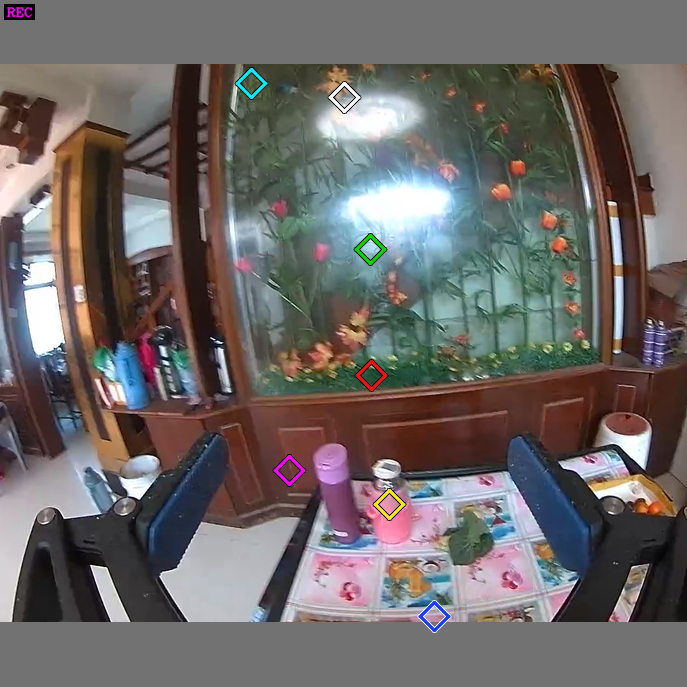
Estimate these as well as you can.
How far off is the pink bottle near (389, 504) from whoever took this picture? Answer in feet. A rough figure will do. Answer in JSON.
{"result_ft": 2}

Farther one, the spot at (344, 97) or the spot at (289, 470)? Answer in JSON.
{"result": "spot at (289, 470)"}

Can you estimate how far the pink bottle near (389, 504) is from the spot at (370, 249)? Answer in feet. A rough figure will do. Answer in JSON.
{"result_ft": 4}

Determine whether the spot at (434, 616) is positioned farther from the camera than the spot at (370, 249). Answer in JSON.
{"result": false}

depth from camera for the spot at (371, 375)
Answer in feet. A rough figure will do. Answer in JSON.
{"result_ft": 5}

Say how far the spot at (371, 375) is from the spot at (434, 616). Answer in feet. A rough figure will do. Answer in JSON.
{"result_ft": 4}

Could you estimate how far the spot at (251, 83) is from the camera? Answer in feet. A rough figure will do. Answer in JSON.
{"result_ft": 4}

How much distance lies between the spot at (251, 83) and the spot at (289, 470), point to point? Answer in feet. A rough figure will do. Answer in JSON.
{"result_ft": 7}

